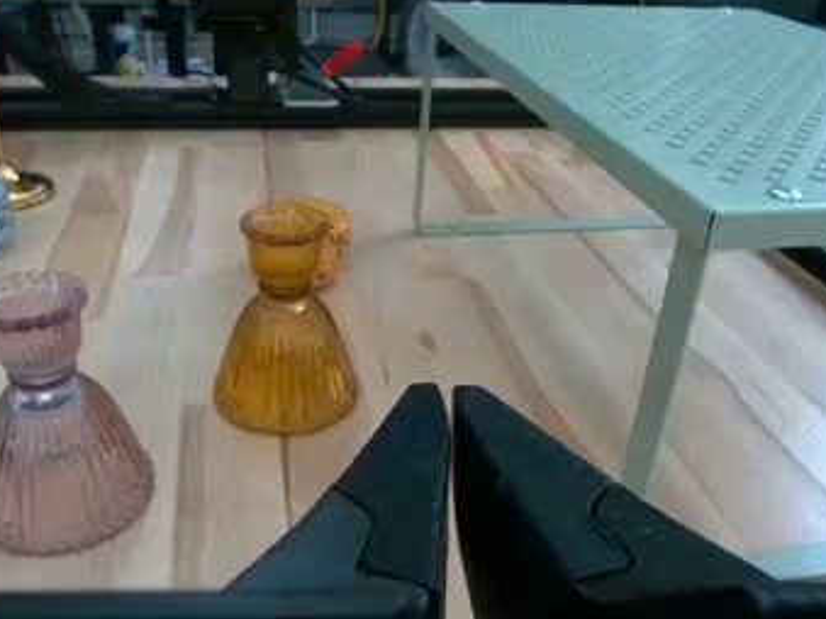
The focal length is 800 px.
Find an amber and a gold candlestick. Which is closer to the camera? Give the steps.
Amber: pixel (286, 386), depth ≈ 36.0 cm
Gold candlestick: pixel (32, 188), depth ≈ 57.4 cm
Depths: 36.0 < 57.4
Closer: amber
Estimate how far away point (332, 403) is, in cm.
36.8
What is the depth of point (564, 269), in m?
0.521
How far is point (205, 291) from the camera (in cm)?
46.9
